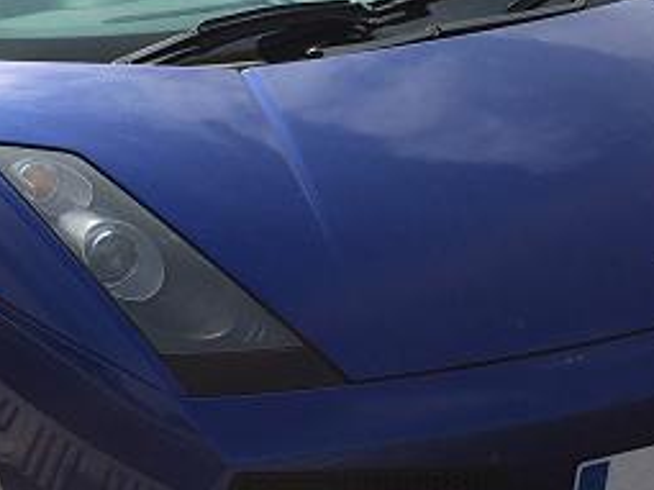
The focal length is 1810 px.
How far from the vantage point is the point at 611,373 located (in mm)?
2447

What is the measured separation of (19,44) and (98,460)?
0.90 m

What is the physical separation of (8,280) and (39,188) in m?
0.16

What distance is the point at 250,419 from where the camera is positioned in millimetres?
2409

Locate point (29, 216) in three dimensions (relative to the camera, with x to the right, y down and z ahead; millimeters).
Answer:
(-440, -42, 2672)

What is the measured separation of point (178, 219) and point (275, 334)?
27 centimetres

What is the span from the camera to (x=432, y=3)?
10.7 feet

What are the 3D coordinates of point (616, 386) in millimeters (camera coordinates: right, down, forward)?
(388, 189, 2435)

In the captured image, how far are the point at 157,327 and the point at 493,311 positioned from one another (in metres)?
0.46

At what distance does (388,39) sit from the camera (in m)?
3.10

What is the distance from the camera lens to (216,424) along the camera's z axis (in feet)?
7.90

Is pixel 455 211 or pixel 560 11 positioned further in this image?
pixel 560 11

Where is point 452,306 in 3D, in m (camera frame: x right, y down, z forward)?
(0.17, 0.08, 2.50)

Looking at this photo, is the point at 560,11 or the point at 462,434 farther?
the point at 560,11

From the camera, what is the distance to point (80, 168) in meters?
2.74

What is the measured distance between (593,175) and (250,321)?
0.58 metres

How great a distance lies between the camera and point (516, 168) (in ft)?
8.88

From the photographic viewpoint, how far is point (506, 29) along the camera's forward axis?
10.2 feet

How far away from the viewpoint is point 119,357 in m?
2.49

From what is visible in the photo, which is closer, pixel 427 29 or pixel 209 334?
pixel 209 334

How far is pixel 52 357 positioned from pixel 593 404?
29.8 inches
